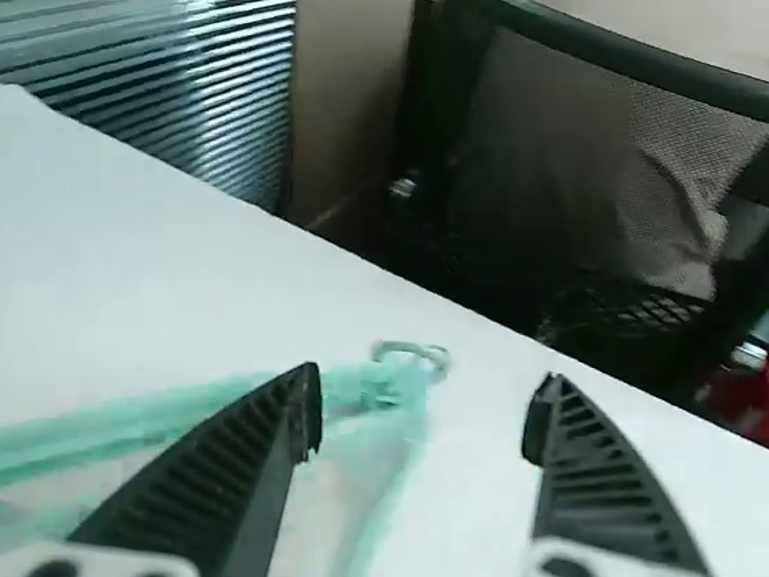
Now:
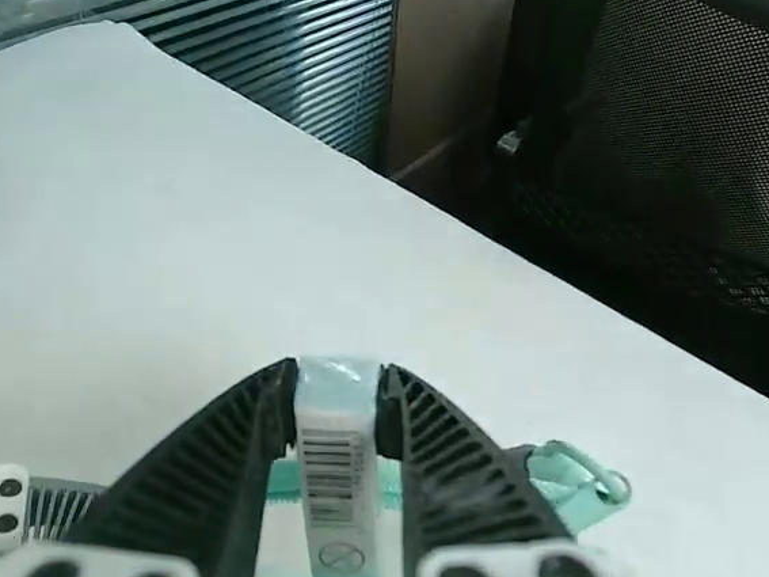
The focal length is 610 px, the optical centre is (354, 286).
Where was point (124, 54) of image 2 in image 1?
[14, 115]
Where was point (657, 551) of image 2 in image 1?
hidden
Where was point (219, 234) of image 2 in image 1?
[118, 282]
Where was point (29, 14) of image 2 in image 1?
out of view
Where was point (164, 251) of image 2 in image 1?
[60, 302]
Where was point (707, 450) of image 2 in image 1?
hidden
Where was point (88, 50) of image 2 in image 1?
out of view
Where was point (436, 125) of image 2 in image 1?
[339, 183]
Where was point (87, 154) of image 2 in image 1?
out of view
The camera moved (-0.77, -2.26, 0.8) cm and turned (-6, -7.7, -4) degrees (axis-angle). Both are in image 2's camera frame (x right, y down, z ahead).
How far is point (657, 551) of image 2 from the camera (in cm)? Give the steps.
Same point in image 1: hidden, so can't triangulate
Depth ≈ 36.0 cm
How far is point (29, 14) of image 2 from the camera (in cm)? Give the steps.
Same point in image 1: out of view, so can't triangulate
Depth ≈ 66.2 cm
